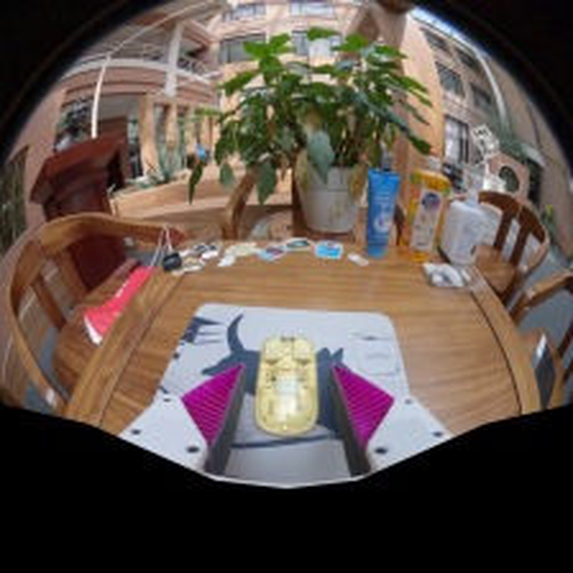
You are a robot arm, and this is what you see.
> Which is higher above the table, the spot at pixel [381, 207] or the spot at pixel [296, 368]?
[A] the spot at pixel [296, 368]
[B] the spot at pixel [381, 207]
[B] the spot at pixel [381, 207]
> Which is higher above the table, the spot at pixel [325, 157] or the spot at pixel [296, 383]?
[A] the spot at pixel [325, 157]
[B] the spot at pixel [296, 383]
[A] the spot at pixel [325, 157]
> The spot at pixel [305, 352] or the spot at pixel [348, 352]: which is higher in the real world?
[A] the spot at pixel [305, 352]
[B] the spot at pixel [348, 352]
[A] the spot at pixel [305, 352]
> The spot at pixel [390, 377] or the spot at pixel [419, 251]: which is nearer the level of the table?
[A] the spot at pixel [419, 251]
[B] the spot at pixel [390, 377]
[B] the spot at pixel [390, 377]
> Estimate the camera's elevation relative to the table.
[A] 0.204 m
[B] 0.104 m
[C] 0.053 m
[A] 0.204 m
